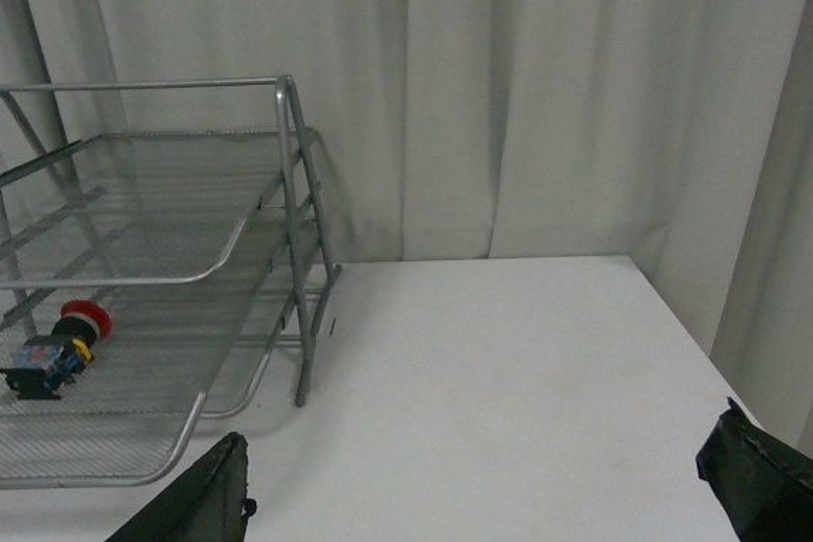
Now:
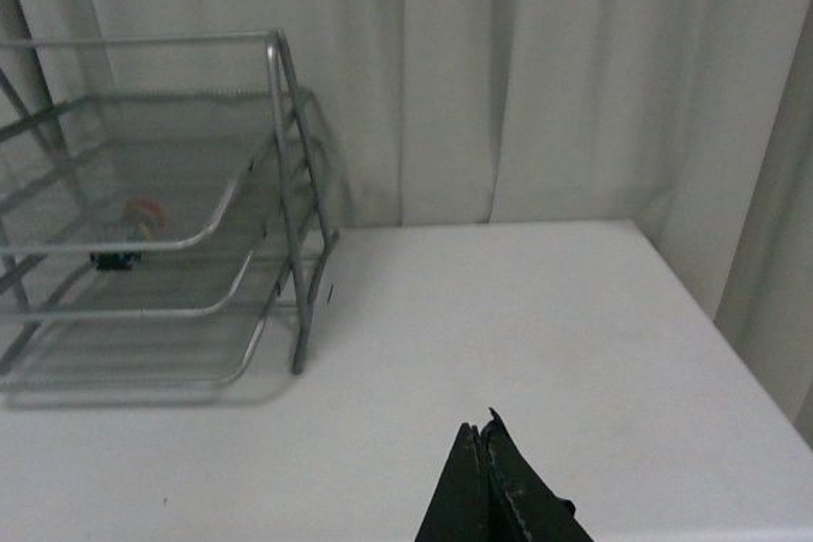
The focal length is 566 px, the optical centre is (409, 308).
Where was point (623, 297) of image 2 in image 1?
[621, 332]
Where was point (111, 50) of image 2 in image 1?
[125, 91]
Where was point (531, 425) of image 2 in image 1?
[530, 458]
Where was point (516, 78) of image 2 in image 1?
[514, 119]
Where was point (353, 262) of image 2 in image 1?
[355, 296]
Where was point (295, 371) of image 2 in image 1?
[298, 403]
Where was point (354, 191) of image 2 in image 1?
[357, 227]
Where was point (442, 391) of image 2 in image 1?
[442, 424]
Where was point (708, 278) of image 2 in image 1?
[705, 312]
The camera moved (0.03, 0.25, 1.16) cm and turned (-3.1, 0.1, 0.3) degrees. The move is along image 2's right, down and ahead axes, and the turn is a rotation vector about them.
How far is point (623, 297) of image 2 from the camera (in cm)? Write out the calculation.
Match in image 1: (621, 332)
Lens distortion: small
Corrected for the turn = (621, 332) rotated by (3.1, -0.1, -0.3) degrees = (620, 300)
Disparity in x = 620 − 623 = -3 px, too small to triangulate
Estimated depth ≈ 59.4 cm
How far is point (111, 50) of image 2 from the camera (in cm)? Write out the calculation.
Match in image 1: (125, 91)
Lens distortion: small
Corrected for the turn = (125, 91) rotated by (3.1, -0.1, -0.3) degrees = (116, 56)
Disparity in y = 56 − 50 = 6 px, too small to triangulate
Estimated depth ≈ 61.1 cm
